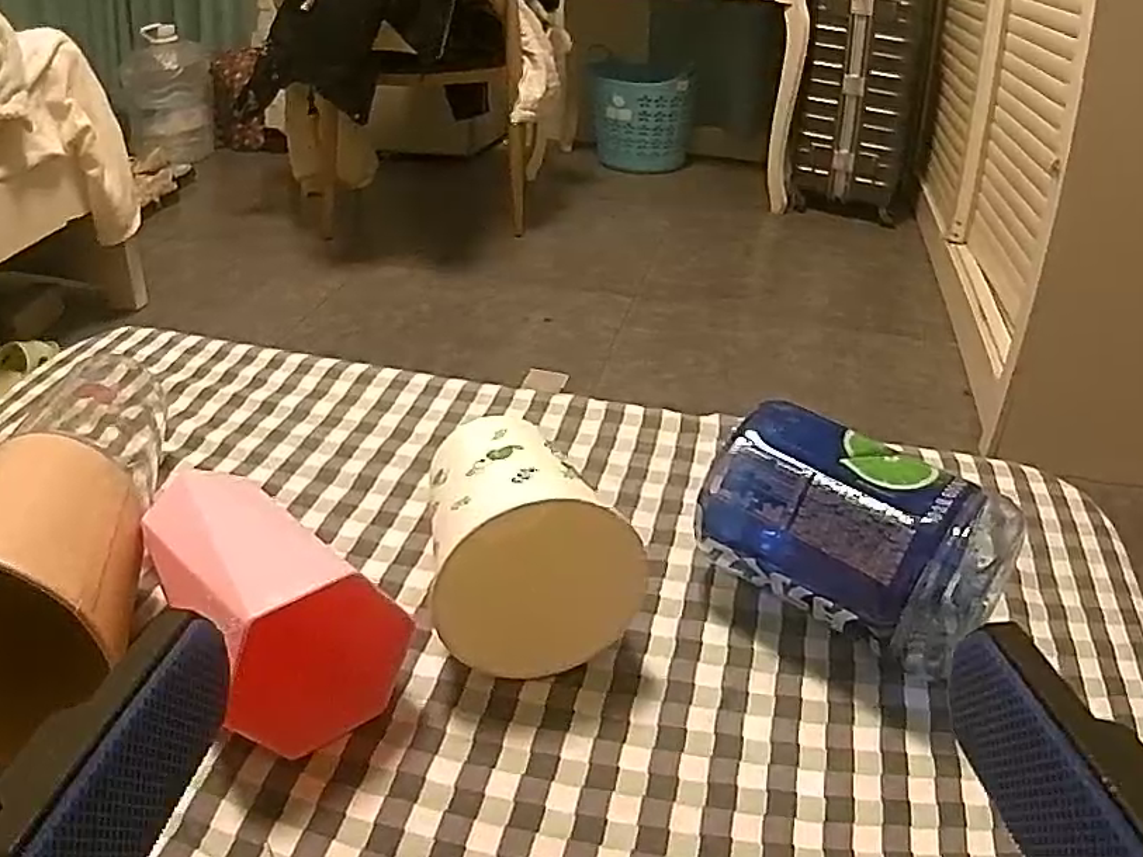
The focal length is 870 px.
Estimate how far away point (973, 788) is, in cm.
24.0
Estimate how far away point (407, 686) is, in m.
0.273
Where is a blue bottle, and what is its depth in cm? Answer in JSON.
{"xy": [886, 545], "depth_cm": 26.6}
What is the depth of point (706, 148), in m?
2.657
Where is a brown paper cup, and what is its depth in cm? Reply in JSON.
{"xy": [3, 621], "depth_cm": 24.9}
